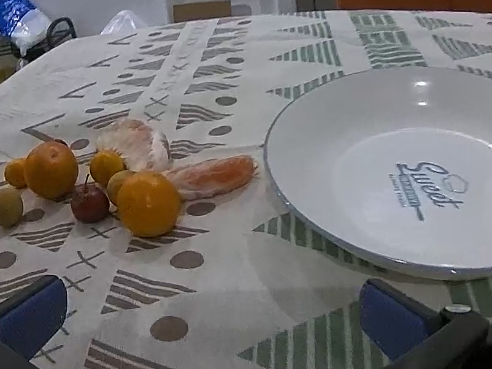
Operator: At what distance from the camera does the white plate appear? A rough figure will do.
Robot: ~27 centimetres
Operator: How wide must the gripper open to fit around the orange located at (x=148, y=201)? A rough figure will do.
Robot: ~4 centimetres
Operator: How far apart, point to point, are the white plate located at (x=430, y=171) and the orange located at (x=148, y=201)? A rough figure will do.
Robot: ~18 centimetres
